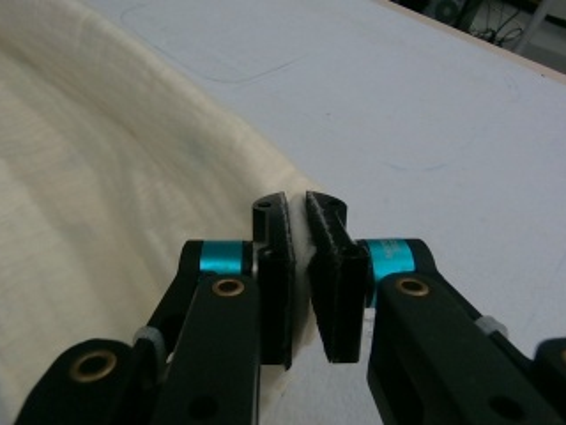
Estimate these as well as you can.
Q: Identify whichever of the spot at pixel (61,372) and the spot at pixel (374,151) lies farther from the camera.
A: the spot at pixel (374,151)
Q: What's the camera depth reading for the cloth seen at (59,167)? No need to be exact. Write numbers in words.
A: one hundred eighty-three millimetres
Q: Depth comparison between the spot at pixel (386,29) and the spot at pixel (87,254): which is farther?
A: the spot at pixel (386,29)
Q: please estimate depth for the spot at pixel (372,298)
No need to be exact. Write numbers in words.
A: seventy-eight millimetres
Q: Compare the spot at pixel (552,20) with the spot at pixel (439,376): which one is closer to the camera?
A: the spot at pixel (439,376)
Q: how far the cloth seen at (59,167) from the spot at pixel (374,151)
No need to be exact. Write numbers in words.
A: one hundred seventy-one millimetres
